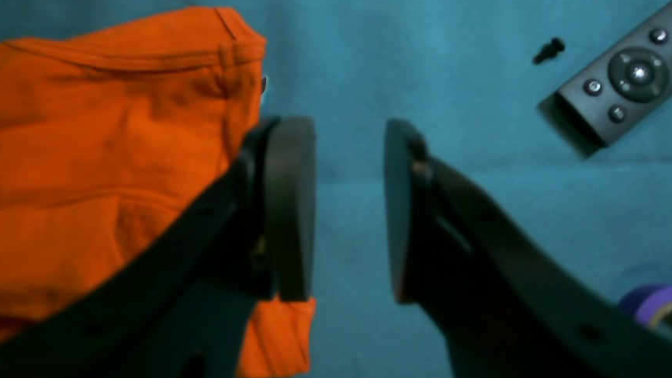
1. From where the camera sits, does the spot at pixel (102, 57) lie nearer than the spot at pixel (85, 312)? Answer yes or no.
No
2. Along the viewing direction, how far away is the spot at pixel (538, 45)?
9.1 in
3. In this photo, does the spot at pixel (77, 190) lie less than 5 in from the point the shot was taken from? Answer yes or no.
No
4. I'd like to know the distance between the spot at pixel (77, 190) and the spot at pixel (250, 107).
3.4 in
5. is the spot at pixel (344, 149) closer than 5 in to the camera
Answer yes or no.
No
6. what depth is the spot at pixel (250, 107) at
7.7 in
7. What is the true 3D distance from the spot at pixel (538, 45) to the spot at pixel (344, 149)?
4.8 in
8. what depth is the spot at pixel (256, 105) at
7.8 in
